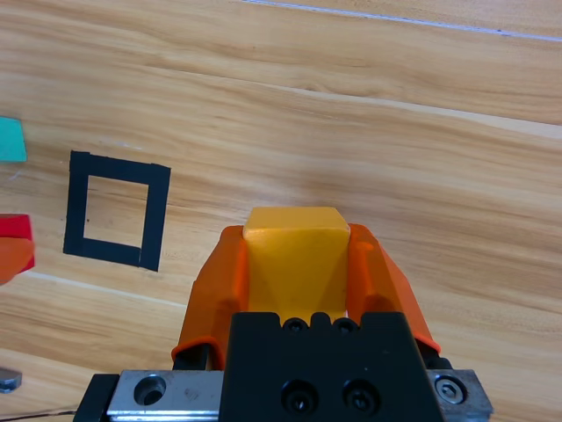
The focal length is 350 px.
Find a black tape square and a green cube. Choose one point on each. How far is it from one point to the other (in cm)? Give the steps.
Black tape square: at (117, 212), depth ≈ 33.4 cm
Green cube: at (11, 139), depth ≈ 32.2 cm
Gap in the image plane ≈ 11.7 cm
Depth gap = 33.4 − 32.2 = 1.2 cm
Straight-line distance = √(gap in the image plane² + depth gap²) = √(11.7² + 1.2²) = 11.8 cm
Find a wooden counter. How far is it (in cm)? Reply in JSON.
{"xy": [395, 159], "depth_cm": 30.0}
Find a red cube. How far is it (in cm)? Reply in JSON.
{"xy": [13, 228], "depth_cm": 23.8}
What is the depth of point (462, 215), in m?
0.300
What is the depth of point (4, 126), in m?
0.315
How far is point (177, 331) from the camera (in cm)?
34.3
